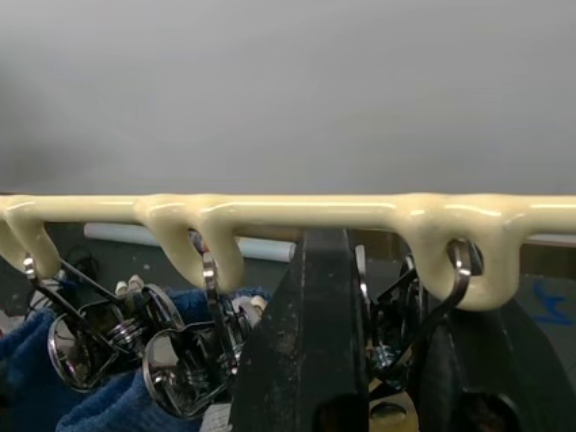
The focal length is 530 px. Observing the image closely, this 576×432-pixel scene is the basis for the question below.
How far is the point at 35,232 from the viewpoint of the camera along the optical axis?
0.097m

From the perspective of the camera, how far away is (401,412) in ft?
0.283

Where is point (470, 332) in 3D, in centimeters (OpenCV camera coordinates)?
(2.3, 1.5, 6.6)

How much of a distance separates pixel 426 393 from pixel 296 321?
0.068 ft

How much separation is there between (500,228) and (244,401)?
0.120ft

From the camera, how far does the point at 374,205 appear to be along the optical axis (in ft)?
0.234

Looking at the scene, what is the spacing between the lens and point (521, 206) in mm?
63

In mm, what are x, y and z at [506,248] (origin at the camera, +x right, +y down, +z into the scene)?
(27, 4, 64)

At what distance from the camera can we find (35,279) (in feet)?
0.346

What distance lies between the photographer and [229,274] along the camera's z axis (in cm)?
8.5

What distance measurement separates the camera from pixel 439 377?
0.219 feet

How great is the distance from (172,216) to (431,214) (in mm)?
39

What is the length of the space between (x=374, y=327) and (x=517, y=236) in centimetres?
2.7

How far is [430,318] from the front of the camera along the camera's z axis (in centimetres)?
6.9

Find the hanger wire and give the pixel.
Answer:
(302,209)
